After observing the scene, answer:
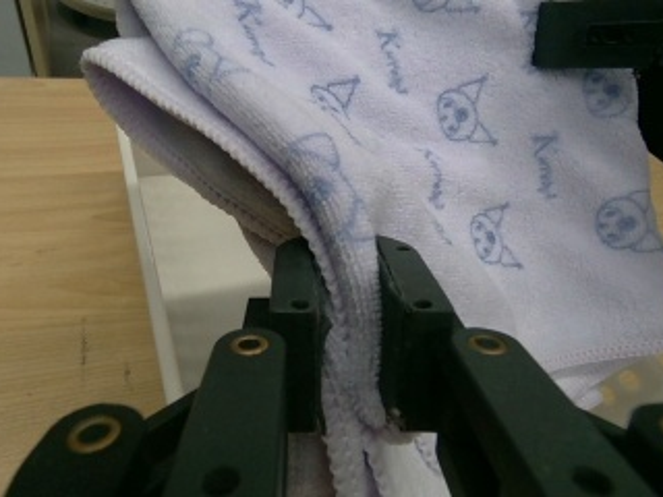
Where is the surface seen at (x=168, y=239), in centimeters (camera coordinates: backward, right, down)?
(-29.0, -10.8, -0.6)

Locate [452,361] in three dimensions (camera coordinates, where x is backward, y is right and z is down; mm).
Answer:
(-72, 19, 18)

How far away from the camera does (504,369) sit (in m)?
0.066

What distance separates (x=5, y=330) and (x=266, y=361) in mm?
227

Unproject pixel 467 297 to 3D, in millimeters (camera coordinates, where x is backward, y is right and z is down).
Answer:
(-158, 46, 17)

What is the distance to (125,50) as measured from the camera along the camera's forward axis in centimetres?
10.0

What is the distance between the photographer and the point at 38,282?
0.247m

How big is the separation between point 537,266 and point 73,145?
32.8cm

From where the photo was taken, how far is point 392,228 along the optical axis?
13.5 cm

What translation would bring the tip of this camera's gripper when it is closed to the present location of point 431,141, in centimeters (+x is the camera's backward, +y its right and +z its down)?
(-6.4, 3.8, -4.9)

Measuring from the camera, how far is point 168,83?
97 mm

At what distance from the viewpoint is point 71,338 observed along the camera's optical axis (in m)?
0.230

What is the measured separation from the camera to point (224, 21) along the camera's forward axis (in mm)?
133

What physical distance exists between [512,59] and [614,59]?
0.034 meters

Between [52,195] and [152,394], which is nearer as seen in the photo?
[152,394]

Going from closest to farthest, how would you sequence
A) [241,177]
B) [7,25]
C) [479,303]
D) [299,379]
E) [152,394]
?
[299,379] < [241,177] < [479,303] < [152,394] < [7,25]

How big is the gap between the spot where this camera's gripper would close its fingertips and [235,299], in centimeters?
17.2

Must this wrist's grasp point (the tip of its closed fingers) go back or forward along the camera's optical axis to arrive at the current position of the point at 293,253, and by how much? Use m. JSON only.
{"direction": "back", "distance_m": 0.017}

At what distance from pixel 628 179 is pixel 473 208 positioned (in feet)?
0.237

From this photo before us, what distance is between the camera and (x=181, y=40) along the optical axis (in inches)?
3.96

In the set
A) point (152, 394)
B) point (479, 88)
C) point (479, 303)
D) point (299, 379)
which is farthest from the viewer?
point (152, 394)

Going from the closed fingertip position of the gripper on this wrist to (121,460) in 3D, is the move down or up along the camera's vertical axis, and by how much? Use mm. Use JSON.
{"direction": "down", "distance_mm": 17}

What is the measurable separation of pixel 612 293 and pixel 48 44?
174.3cm

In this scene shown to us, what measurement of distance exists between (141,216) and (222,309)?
91 mm

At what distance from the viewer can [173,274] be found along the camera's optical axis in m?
0.272

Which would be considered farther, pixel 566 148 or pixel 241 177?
pixel 566 148

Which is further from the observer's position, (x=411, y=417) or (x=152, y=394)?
(x=152, y=394)
